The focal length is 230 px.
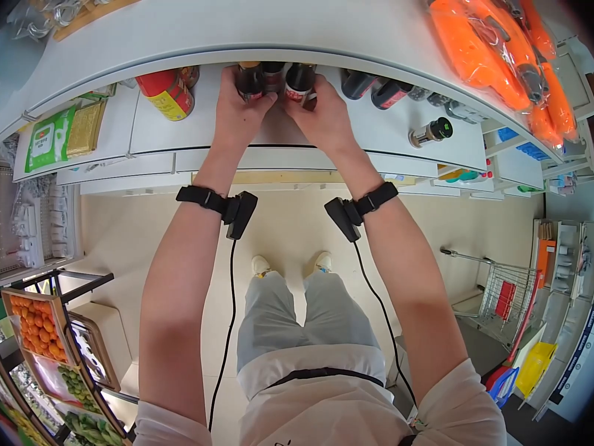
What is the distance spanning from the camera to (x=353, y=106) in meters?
0.420

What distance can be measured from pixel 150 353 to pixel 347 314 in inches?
22.36

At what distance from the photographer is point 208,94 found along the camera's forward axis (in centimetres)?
36.8

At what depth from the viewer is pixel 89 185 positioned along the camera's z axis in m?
0.676

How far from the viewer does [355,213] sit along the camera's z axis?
32.3 cm

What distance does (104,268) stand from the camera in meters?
1.128

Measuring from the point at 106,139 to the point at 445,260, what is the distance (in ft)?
6.523

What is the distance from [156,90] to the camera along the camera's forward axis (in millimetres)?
251

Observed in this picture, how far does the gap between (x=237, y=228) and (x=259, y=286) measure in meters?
0.528

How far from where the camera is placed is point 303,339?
53.7 cm

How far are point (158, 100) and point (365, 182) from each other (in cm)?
33.6

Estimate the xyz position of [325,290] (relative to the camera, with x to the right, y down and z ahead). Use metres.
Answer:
(0.104, 0.247, 0.811)

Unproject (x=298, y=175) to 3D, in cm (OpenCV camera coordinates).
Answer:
(0.5, -16.6, 79.4)

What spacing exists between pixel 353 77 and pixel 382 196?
0.231 metres

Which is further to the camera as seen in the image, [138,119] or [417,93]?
[417,93]

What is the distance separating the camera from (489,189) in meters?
1.060

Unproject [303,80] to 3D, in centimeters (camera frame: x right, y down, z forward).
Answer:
(1.1, -20.5, 28.6)

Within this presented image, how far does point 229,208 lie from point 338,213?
15.9cm

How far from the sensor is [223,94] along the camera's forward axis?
0.283m
